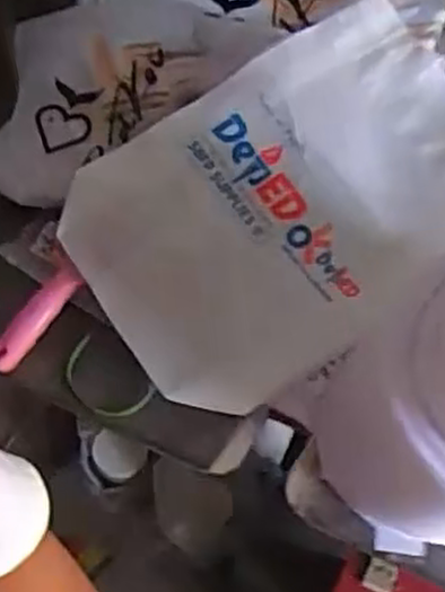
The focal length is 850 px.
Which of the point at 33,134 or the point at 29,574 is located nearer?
the point at 29,574

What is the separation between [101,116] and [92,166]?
0.346 feet

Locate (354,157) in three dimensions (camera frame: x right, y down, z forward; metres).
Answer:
(0.127, -0.134, 0.860)

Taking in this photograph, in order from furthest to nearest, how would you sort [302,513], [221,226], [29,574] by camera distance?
1. [221,226]
2. [302,513]
3. [29,574]

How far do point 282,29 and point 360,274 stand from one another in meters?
0.265

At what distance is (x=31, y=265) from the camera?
887mm

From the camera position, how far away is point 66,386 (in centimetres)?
79.8

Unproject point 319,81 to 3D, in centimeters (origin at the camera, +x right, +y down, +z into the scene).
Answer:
(9.4, -21.1, 87.5)

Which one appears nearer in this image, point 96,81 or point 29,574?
point 29,574

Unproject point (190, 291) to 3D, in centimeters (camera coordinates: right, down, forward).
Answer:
(-3.1, -0.4, 82.3)

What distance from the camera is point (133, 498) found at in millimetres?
1410

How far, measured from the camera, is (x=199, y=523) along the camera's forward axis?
1.317 metres

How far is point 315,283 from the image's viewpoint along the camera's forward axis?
0.814m

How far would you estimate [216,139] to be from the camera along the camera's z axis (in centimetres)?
85.5

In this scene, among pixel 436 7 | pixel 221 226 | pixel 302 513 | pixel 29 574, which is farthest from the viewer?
pixel 436 7

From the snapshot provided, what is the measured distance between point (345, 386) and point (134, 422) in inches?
7.64

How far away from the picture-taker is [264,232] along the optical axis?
0.834m

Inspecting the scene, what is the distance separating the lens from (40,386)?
0.808m

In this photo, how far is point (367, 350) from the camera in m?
0.778

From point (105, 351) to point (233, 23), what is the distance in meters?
0.382

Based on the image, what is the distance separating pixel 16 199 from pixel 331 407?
38.8 centimetres

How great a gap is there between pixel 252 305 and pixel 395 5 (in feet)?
1.233

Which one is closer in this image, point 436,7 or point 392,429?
point 392,429
